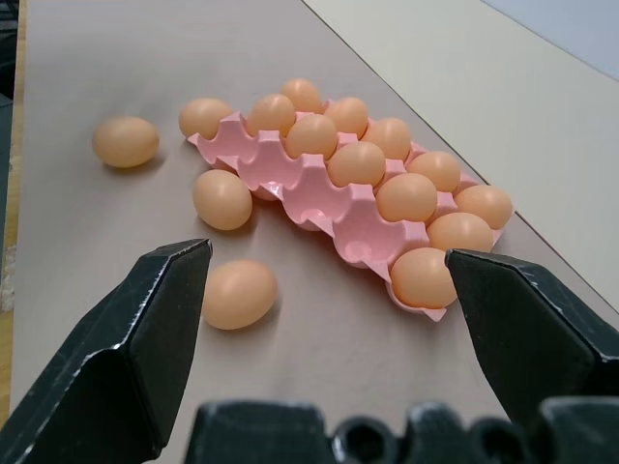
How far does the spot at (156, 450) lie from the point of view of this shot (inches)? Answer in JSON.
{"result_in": 2.6}
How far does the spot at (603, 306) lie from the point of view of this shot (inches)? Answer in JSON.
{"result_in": 10.7}
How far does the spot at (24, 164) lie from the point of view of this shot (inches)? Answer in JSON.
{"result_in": 12.0}
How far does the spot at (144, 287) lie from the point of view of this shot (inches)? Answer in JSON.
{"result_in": 2.6}
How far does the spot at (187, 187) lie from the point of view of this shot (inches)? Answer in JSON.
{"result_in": 12.0}
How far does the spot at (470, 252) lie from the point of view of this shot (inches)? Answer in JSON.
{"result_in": 3.6}
